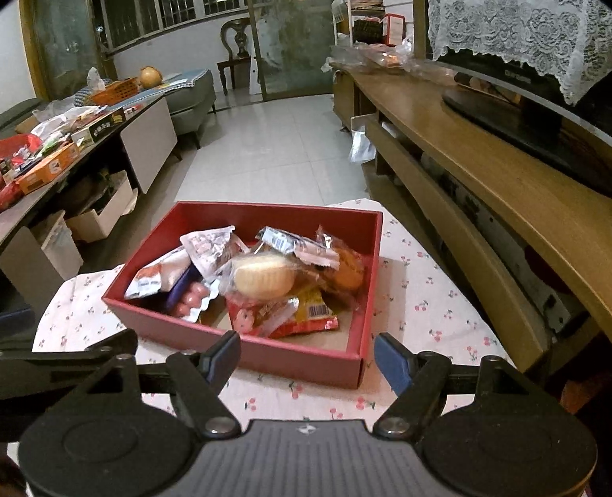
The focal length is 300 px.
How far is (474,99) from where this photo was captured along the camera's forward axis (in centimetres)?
56.3

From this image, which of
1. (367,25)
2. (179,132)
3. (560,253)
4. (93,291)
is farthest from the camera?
(179,132)

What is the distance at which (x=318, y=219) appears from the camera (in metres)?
0.359

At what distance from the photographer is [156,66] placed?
283.7 cm

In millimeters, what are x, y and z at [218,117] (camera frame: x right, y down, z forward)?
(-682, -1034, 2101)

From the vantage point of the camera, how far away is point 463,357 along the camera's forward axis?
0.261 metres

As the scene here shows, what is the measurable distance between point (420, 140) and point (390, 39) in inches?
40.97

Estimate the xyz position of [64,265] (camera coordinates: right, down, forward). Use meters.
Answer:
(-0.612, 0.030, 0.567)

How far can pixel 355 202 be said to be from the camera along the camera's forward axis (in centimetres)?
47.9

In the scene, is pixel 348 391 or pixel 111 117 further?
pixel 111 117

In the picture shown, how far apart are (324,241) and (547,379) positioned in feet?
1.029

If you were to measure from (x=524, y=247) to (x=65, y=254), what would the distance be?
928 millimetres

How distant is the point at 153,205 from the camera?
1123 mm

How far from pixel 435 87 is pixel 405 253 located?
2.019ft

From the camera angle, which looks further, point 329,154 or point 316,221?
point 329,154

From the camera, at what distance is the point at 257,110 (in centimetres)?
209.4

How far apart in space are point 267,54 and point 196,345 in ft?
8.793

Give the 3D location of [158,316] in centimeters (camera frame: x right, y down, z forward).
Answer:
(-13.8, 6.2, 24.8)

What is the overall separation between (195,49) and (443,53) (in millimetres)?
3394

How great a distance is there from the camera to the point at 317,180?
1.122 meters

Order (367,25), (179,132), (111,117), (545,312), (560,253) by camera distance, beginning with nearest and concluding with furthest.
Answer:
1. (560,253)
2. (545,312)
3. (111,117)
4. (367,25)
5. (179,132)

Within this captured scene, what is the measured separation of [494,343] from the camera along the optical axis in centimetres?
26.6

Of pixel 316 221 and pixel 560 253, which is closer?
pixel 560 253
